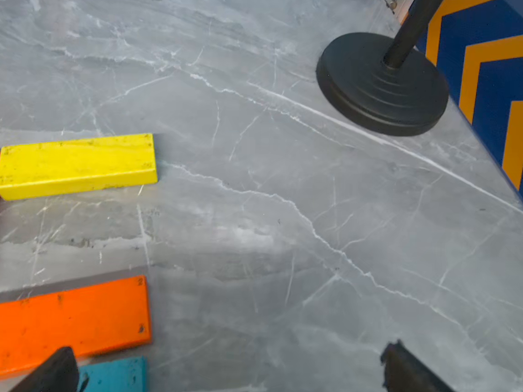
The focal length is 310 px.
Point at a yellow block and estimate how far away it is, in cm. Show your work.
Pixel: (105, 163)
Edges: (71, 140), (77, 192)
Size in the image = √((77 − 71)² + (192 − 140)²) = 52 px
Physical size ≈ 3.2 cm
Depth = focal length × physical size ÷ size in the image = 310 × 3.2 ÷ 52 = 19.1 cm
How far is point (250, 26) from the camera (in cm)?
31.6
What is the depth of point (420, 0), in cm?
22.4
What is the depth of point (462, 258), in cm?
20.6
